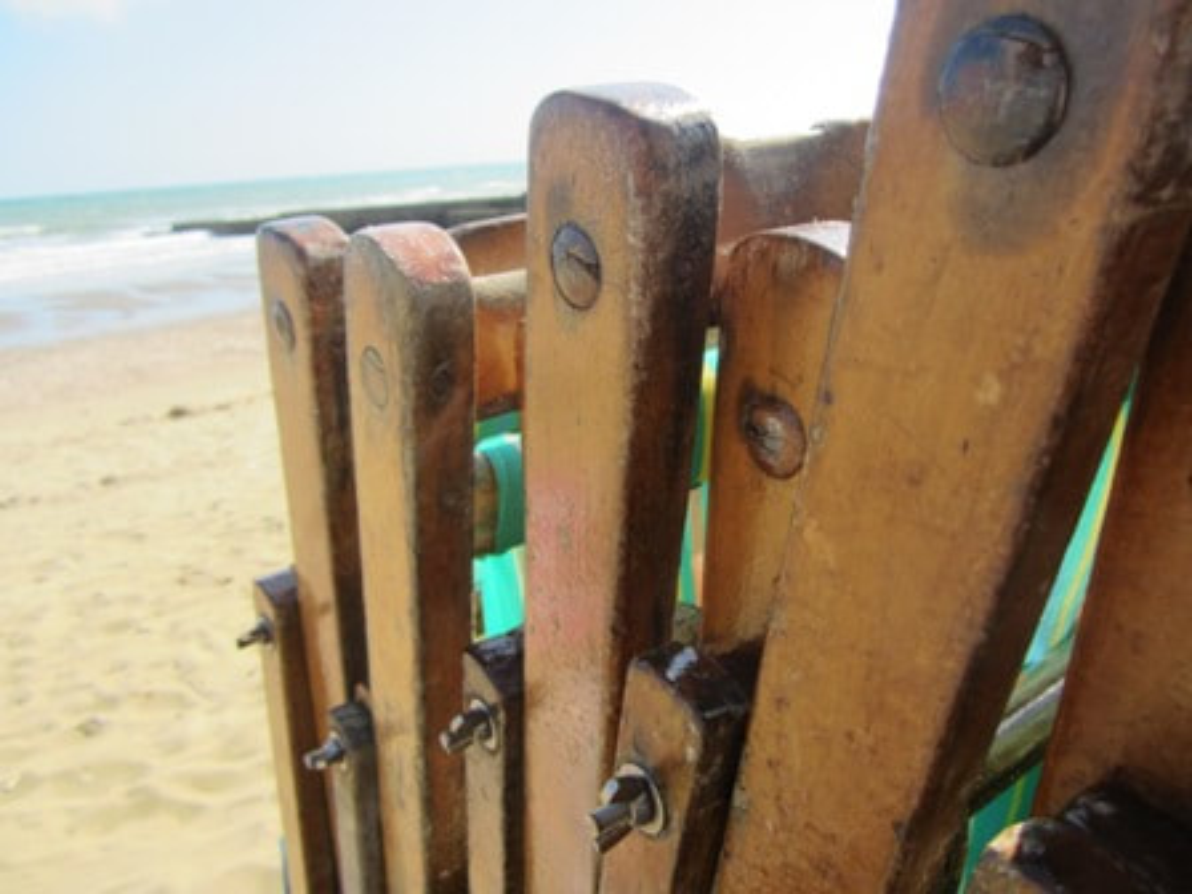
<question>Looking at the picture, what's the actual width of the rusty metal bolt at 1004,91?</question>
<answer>2.2 cm.</answer>
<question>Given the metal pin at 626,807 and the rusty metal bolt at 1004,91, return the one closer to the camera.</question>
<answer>The rusty metal bolt.</answer>
